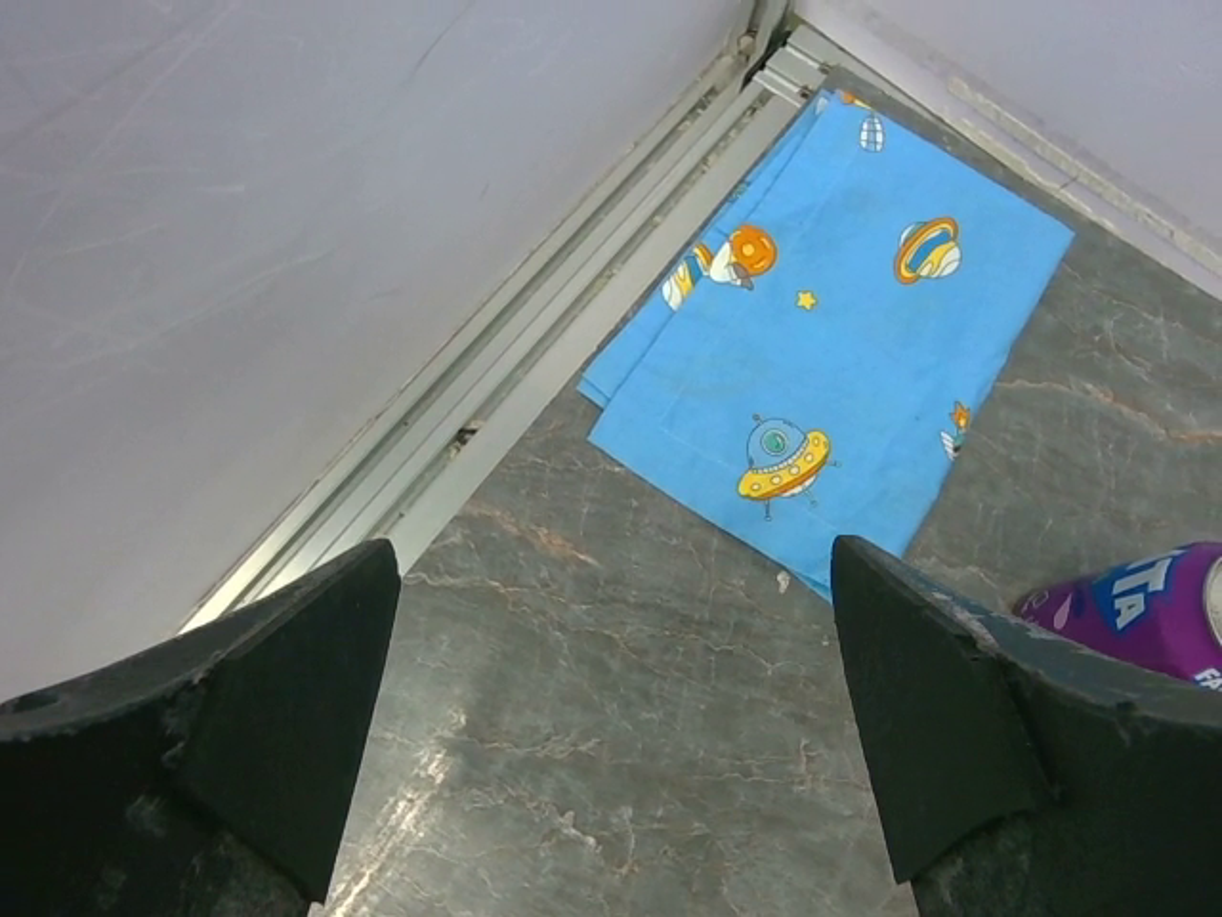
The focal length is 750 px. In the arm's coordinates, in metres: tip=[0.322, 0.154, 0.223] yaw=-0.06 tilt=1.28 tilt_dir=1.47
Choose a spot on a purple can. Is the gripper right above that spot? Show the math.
Purple can: at (1146, 608)
Going straight down, the gripper lands at: (557, 674)
Gap right in the image ≈ 0.225 m
Gap up in the image ≈ 0.014 m
Image right, in the arm's axes = (cos(yaw), sin(yaw)) = (cos(-0.06), sin(-0.06)) = (0.998, -0.060)
Image up, in the arm's axes = (-sin(yaw), cos(yaw)) = (0.060, 0.998)
Move = gap right × image right + gap up × image up = 0.225 × (0.998, -0.060) + 0.014 × (0.060, 0.998) = (0.225, 0.000) m
New position = tip + move = (0.322, 0.154) + (0.225, 0.000) = (0.547, 0.154) m
Distance to move = √(0.225² + 0.000²) = 0.225 m
Lined up (within 0.02 m)? 0.225 ≥ 0.02, so no
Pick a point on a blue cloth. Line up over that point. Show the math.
Blue cloth: at (841, 363)
Going straight down, the gripper lands at: (557, 674)
Gap right in the image ≈ 0.148 m
Gap up in the image ≈ 0.160 m
Image right, in the arm's axes = (cos(yaw), sin(yaw)) = (cos(-0.06), sin(-0.06)) = (0.998, -0.060)
Image up, in the arm's axes = (-sin(yaw), cos(yaw)) = (0.060, 0.998)
Move = gap right × image right + gap up × image up = 0.148 × (0.998, -0.060) + 0.160 × (0.060, 0.998) = (0.157, 0.151) m
New position = tip + move = (0.322, 0.154) + (0.157, 0.151) = (0.479, 0.305) m
Distance to move = √(0.157² + 0.151²) = 0.218 m
Already lined up (within 0.02 m)? 0.218 ≥ 0.02, so no
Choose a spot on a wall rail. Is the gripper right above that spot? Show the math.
Wall rail: at (478, 383)
Going straight down, the gripper lands at: (557, 674)
Gap right in the image ≈ -0.045 m
Gap up in the image ≈ 0.145 m
Image right, in the arm's axes = (cos(yaw), sin(yaw)) = (cos(-0.06), sin(-0.06)) = (0.998, -0.060)
Image up, in the arm's axes = (-sin(yaw), cos(yaw)) = (0.060, 0.998)
Move = gap right × image right + gap up × image up = -0.045 × (0.998, -0.060) + 0.145 × (0.060, 0.998) = (-0.036, 0.147) m
New position = tip + move = (0.322, 0.154) + (-0.036, 0.147) = (0.286, 0.301) m
Distance to move = √((-0.036)² + 0.147²) = 0.151 m
Lined up (within 0.02 m)? 0.151 ≥ 0.02, so no
